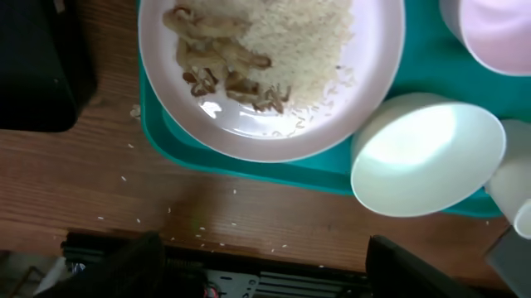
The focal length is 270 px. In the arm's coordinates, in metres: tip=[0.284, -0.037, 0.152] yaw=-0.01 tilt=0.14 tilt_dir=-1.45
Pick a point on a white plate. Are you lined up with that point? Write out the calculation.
White plate: pixel (257, 136)
Where the gripper would land: (262, 93)
Offset right in the picture ≈ -0.005 m
Offset up in the picture ≈ -0.048 m
Picture right, in the arm's axes = (cos(yaw), sin(yaw)) = (cos(-0.01), sin(-0.01)) = (1.000, -0.010)
Picture up, in the arm's axes = (-sin(yaw), cos(yaw)) = (0.010, 1.000)
Move = offset right × picture right + offset up × picture up = -0.005 × (1.000, -0.010) + (-0.048) × (0.010, 1.000) = (-0.005, -0.048) m
Goal = tip + move = (0.284, -0.037) + (-0.005, -0.048) = (0.279, -0.085) m
Distance to move = √((-0.005)² + (-0.048)²) = 0.048 m
Lined up (within 0.02 m)? 0.048 ≥ 0.02, so no
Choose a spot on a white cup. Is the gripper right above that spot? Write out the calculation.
White cup: pixel (508, 187)
Where the gripper would land: (262, 93)
Offset right in the picture ≈ 0.193 m
Offset up in the picture ≈ -0.058 m
Picture right, in the arm's axes = (cos(yaw), sin(yaw)) = (cos(-0.01), sin(-0.01)) = (1.000, -0.010)
Picture up, in the arm's axes = (-sin(yaw), cos(yaw)) = (0.010, 1.000)
Move = offset right × picture right + offset up × picture up = 0.193 × (1.000, -0.010) + (-0.058) × (0.010, 1.000) = (0.192, -0.060) m
Goal = tip + move = (0.284, -0.037) + (0.192, -0.060) = (0.476, -0.097) m
Distance to move = √(0.192² + (-0.060)²) = 0.201 m
Lined up (within 0.02 m)? 0.201 ≥ 0.02, so no
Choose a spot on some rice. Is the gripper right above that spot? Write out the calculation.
Rice: pixel (297, 33)
Where the gripper would land: (262, 93)
Offset right in the picture ≈ 0.025 m
Offset up in the picture ≈ 0.043 m
Picture right, in the arm's axes = (cos(yaw), sin(yaw)) = (cos(-0.01), sin(-0.01)) = (1.000, -0.010)
Picture up, in the arm's axes = (-sin(yaw), cos(yaw)) = (0.010, 1.000)
Move = offset right × picture right + offset up × picture up = 0.025 × (1.000, -0.010) + 0.043 × (0.010, 1.000) = (0.025, 0.043) m
Goal = tip + move = (0.284, -0.037) + (0.025, 0.043) = (0.309, 0.006) m
Distance to move = √(0.025² + 0.043²) = 0.050 m
Lined up (within 0.02 m)? 0.050 ≥ 0.02, so no
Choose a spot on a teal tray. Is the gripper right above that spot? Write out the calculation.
Teal tray: pixel (440, 70)
Where the gripper would land: (262, 93)
Offset right in the picture ≈ 0.146 m
Offset up in the picture ≈ 0.013 m
Picture right, in the arm's axes = (cos(yaw), sin(yaw)) = (cos(-0.01), sin(-0.01)) = (1.000, -0.010)
Picture up, in the arm's axes = (-sin(yaw), cos(yaw)) = (0.010, 1.000)
Move = offset right × picture right + offset up × picture up = 0.146 × (1.000, -0.010) + 0.013 × (0.010, 1.000) = (0.146, 0.012) m
Goal = tip + move = (0.284, -0.037) + (0.146, 0.012) = (0.430, -0.025) m
Distance to move = √(0.146² + 0.012²) = 0.146 m
Lined up (within 0.02 m)? 0.146 ≥ 0.02, so no
